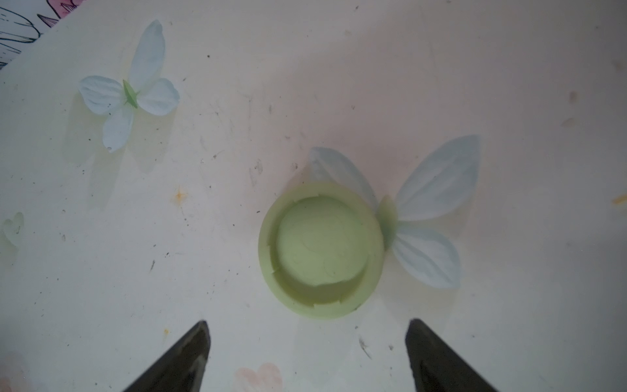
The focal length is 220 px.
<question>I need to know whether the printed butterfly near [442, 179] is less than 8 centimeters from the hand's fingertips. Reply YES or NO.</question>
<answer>NO</answer>
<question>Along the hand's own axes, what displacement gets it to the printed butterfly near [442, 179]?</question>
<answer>8.2 centimeters right, 4.0 centimeters up, 6.7 centimeters forward</answer>
